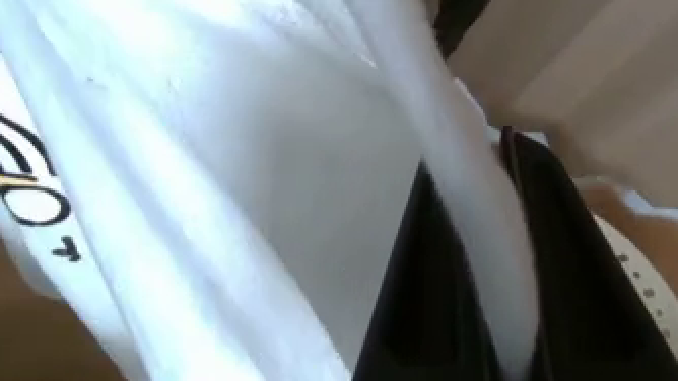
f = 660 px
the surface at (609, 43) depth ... 95 cm
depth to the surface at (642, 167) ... 120 cm
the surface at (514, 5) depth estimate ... 106 cm
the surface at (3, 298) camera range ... 115 cm
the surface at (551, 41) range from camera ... 103 cm
